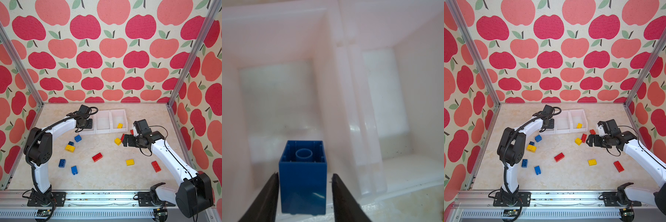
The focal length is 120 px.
Question: Need depth of the blue lego at 303,182 from the camera.
[1] 9 cm
[2] 16 cm
[3] 28 cm
Answer: [1] 9 cm

Question: Need depth of point 413,12 from the camera.
[1] 21 cm
[2] 13 cm
Answer: [2] 13 cm

Question: Need depth of point 236,20 from the camera.
[1] 5 cm
[2] 8 cm
Answer: [2] 8 cm

Question: Need depth of point 249,107 from the camera.
[1] 14 cm
[2] 28 cm
[3] 20 cm
Answer: [1] 14 cm

